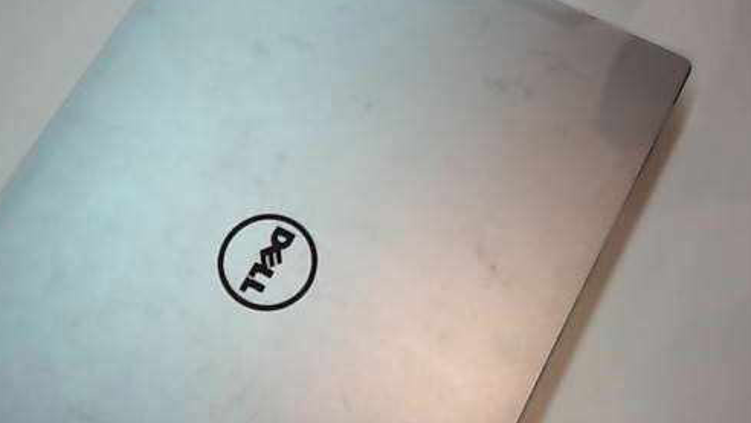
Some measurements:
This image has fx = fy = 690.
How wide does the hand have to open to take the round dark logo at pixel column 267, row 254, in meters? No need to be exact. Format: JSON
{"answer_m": 0.04}

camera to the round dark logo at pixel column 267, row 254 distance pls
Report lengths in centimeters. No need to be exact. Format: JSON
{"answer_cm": 28}

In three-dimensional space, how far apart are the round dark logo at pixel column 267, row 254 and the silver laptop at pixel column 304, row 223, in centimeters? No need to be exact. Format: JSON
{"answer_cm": 2}

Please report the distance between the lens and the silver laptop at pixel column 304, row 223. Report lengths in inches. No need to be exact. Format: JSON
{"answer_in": 11}

